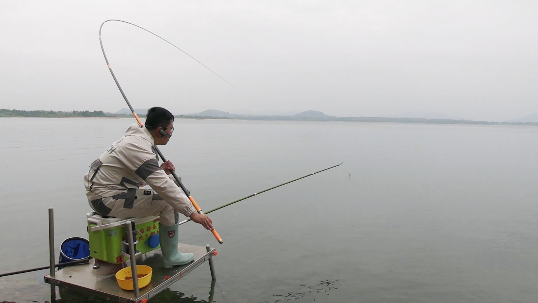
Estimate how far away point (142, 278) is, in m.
3.568
